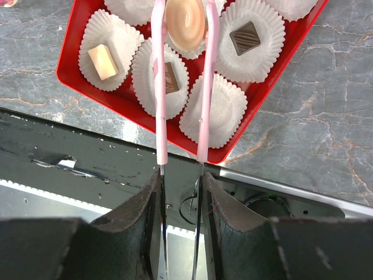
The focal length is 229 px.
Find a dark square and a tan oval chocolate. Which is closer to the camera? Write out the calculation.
Dark square: at (244, 38), depth ~ 24.0 cm
Tan oval chocolate: at (184, 22), depth ~ 13.4 cm
Comparison: 13.4 < 24.0
Answer: tan oval chocolate
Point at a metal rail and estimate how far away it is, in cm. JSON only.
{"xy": [291, 193], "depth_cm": 30.3}
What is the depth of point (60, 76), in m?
0.235
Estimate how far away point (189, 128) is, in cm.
27.6
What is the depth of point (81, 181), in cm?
34.8
